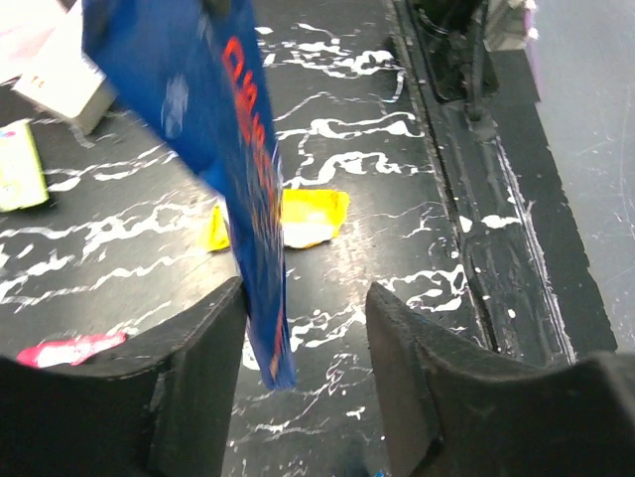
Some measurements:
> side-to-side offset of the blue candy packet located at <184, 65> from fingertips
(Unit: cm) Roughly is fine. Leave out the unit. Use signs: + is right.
-3
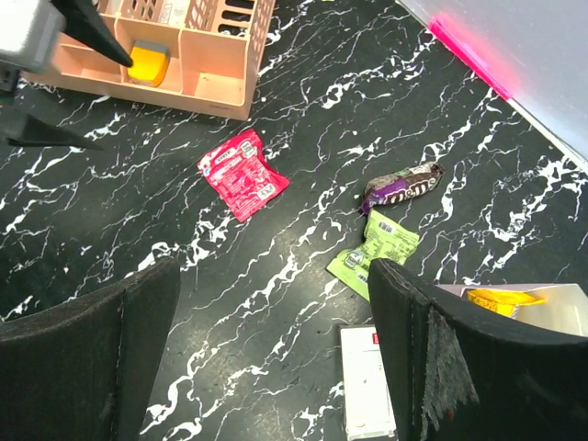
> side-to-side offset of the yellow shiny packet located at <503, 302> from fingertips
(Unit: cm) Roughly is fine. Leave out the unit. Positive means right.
18
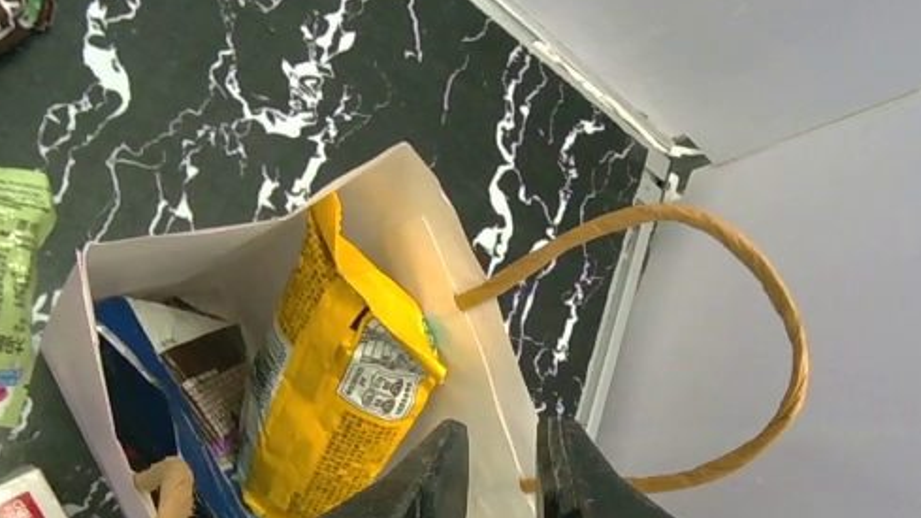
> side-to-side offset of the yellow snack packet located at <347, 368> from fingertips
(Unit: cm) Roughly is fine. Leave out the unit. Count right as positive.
-5
